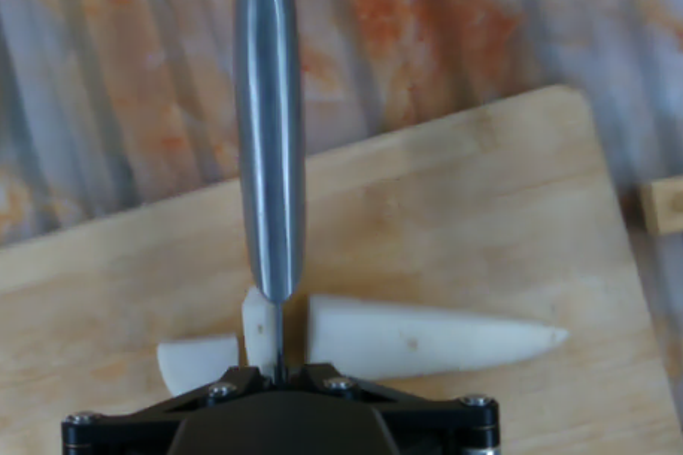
longest dimension the radish at (385, 340)
4 inches
What's the grasp width for the radish at (385, 340)?
1 inch
Please report the distance between the lens and the radish at (385, 340).
11 inches
